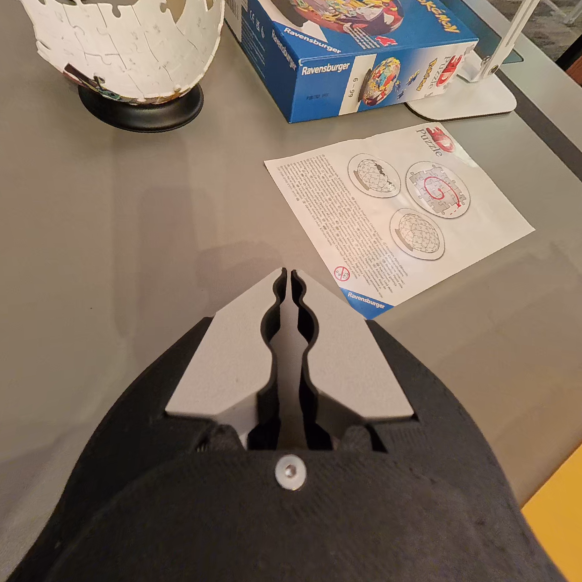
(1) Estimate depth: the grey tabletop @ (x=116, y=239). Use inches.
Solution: 6.4 in
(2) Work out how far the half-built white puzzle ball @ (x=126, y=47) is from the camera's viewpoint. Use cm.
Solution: 20.9 cm
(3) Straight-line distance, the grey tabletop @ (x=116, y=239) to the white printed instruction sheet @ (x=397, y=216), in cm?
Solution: 20.9 cm
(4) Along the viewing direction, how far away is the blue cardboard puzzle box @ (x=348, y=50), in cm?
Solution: 20.5 cm
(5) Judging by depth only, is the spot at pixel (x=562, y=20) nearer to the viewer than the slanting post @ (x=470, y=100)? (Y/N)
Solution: N
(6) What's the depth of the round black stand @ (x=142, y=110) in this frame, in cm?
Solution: 19.3 cm
